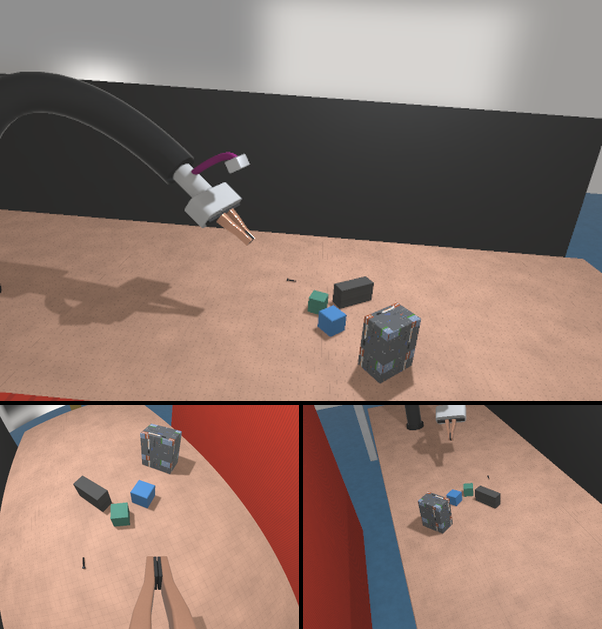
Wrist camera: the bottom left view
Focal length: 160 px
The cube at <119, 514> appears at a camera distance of 0.289 metres.
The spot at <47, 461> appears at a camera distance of 0.435 metres.
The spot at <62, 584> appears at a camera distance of 0.253 metres.
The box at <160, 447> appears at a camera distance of 0.327 metres.
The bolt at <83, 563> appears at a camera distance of 0.272 metres.
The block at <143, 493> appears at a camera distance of 0.307 metres.
